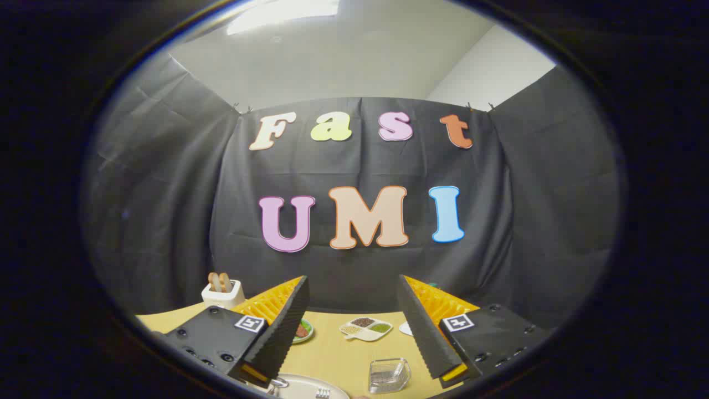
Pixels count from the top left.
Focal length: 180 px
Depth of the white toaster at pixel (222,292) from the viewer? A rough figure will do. 419 millimeters
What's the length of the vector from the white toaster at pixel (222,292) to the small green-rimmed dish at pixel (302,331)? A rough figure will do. 311 millimeters
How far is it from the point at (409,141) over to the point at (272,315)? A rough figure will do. 981 millimeters
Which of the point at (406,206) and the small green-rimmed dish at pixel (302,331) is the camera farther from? the point at (406,206)
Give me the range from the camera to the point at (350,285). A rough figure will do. 733 millimeters
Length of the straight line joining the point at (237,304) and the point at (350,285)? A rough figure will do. 489 millimeters
